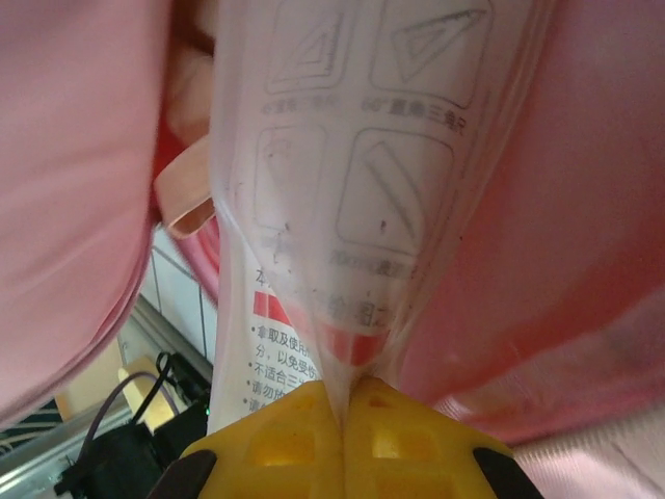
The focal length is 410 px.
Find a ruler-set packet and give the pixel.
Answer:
(343, 187)

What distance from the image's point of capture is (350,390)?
0.083 m

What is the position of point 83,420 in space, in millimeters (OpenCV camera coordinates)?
(-410, 275, 670)

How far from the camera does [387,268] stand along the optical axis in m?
0.088

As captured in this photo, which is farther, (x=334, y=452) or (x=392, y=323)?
(x=392, y=323)

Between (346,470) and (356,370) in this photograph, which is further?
(356,370)

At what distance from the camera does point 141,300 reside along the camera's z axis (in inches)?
21.38

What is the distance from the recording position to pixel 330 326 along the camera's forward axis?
88 mm

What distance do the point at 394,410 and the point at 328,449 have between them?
1.7cm

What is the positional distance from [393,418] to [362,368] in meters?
0.016

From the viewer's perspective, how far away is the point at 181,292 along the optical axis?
438mm

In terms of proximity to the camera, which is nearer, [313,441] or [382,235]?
[313,441]

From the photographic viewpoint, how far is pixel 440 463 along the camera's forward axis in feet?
0.195

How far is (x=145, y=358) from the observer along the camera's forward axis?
0.594 metres

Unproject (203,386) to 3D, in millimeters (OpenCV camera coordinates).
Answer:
(-145, 149, 460)

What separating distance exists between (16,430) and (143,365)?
243 millimetres

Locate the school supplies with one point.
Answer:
[343, 208]

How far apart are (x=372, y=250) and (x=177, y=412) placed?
1.681 feet

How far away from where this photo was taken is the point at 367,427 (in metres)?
0.070
